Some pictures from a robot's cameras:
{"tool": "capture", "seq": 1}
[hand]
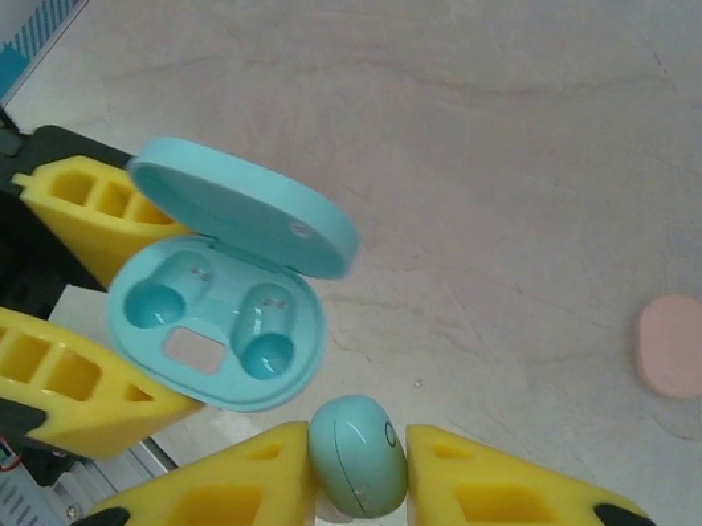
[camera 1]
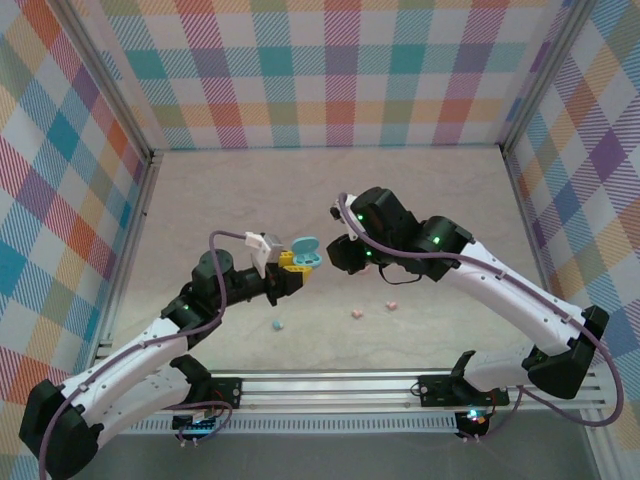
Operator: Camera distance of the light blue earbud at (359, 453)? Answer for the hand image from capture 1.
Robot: 8.1 cm
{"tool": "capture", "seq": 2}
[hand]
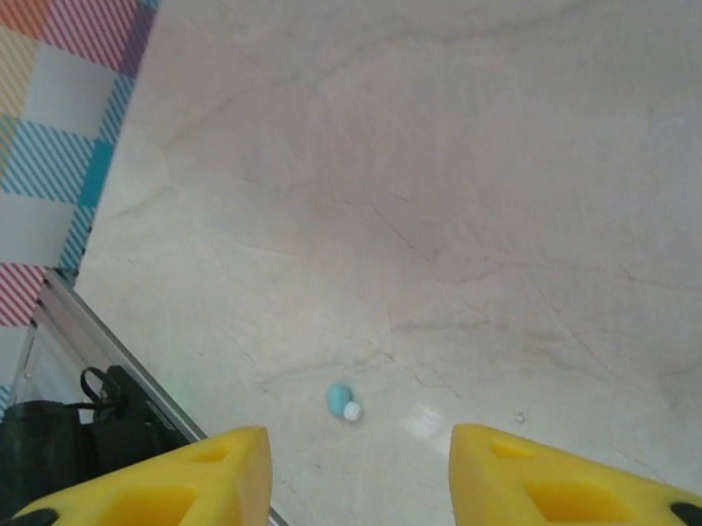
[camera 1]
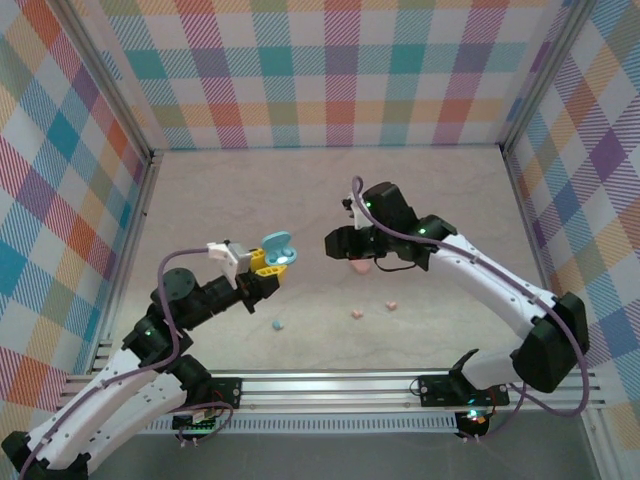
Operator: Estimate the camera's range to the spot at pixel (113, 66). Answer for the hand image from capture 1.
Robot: 51.2 cm
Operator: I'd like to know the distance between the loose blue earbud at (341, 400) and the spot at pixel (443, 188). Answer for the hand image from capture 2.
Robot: 15.3 cm
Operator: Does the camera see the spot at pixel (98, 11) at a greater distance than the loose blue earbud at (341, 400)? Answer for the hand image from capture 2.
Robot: Yes
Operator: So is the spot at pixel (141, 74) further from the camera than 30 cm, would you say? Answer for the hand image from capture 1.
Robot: Yes
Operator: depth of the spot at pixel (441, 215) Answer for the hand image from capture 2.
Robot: 32.3 cm
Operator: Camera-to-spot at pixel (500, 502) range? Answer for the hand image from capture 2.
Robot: 6.4 cm
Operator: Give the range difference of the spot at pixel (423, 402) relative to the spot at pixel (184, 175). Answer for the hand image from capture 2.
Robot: -17.6 cm
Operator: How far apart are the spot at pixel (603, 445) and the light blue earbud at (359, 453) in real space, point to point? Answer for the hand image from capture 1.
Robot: 29.4 cm
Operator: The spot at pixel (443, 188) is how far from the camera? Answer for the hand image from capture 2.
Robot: 32.4 cm
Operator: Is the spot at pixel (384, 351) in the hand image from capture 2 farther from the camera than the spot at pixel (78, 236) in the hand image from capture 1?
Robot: Yes
